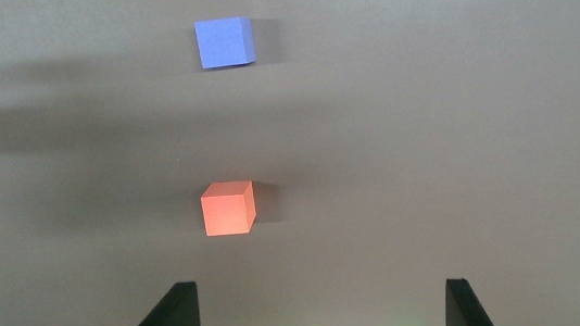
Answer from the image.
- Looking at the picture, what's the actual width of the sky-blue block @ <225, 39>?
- 6.8 centimetres
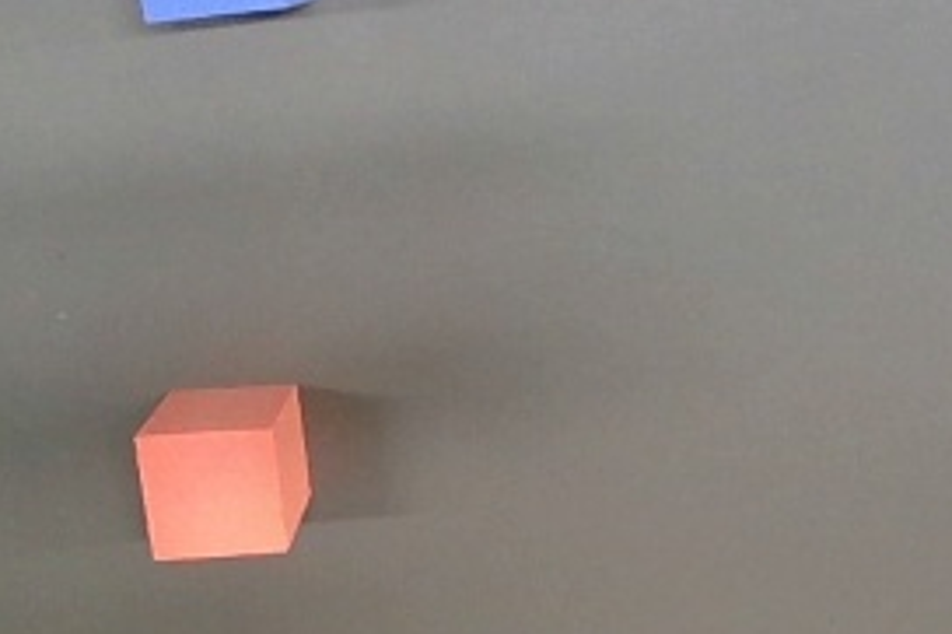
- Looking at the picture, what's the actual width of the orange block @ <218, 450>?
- 7.3 centimetres
